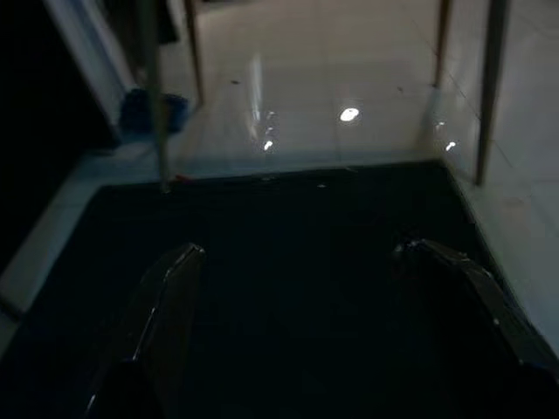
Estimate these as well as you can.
Find out if the surface at 532,248 is farther than 700 mm from the camera
yep
Could you tell me how far apart the surface at 484,196 and the surface at 528,194 really are?
132 mm
Work out how far the surface at 509,222 is from the camera's viewpoint.
1045 mm
Check whether the distance from the camera to the surface at 528,194 exceeds 400 mm.
yep
Report the depth value at the surface at 442,54.
1497 mm
What's the straight distance from the surface at 509,222 over to the surface at 532,248?
99 mm
How far away does the surface at 46,300 sit from the point where this was shot?
1021 mm
distance camera the surface at 484,196
1123 mm
